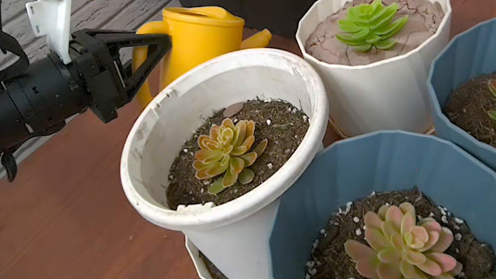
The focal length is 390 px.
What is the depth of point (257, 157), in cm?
31.3
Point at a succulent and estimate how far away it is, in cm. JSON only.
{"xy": [406, 264], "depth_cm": 21.8}
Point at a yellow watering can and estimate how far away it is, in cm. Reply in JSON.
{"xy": [203, 30], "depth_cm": 38.8}
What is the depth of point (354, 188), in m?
0.285
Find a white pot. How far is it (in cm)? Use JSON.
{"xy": [226, 231], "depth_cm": 26.2}
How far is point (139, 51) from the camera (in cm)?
38.9
